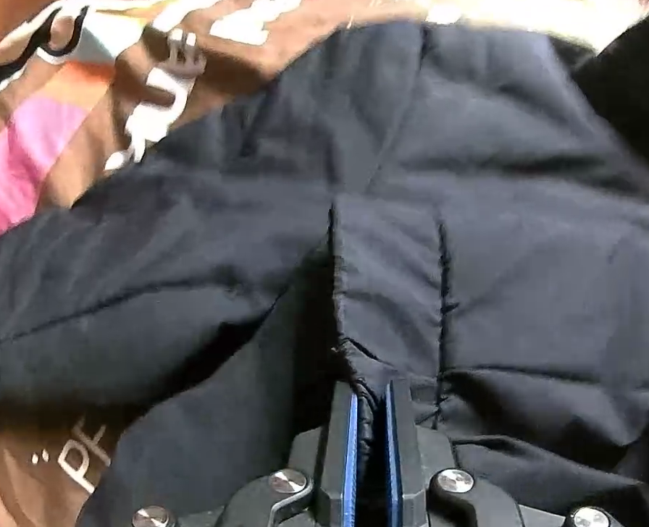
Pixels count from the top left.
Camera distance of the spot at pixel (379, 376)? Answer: About 12.6 centimetres.
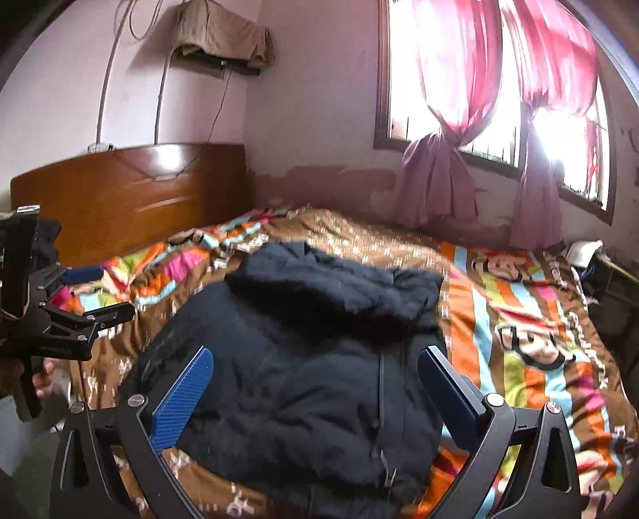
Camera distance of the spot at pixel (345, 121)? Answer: About 121.3 centimetres.
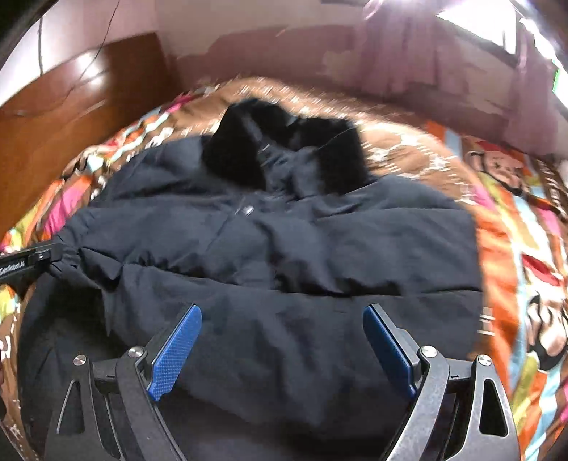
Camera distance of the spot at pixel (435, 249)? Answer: About 16.5 centimetres.
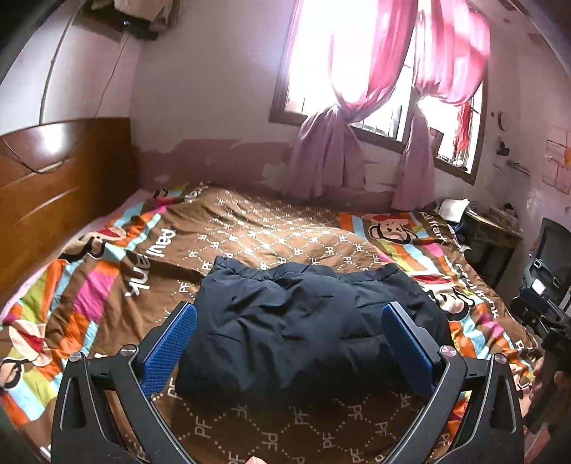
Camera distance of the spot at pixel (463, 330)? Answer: About 54.4 centimetres.
